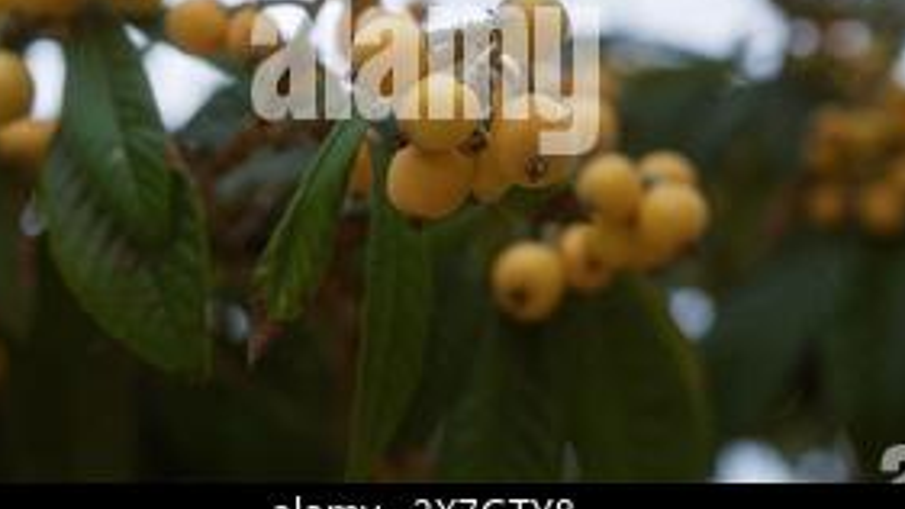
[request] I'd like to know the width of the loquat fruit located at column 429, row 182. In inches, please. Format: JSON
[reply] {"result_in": 1.3}
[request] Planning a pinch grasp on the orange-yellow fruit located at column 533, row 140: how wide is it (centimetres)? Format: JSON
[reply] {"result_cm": 3.6}
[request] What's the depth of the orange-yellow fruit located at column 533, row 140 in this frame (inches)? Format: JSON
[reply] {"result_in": 39.6}
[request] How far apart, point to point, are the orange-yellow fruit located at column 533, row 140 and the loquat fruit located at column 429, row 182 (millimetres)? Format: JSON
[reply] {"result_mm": 45}
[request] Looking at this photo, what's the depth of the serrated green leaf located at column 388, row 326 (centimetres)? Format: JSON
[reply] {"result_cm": 103.6}
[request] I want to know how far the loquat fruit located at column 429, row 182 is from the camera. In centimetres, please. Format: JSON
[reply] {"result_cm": 100.9}
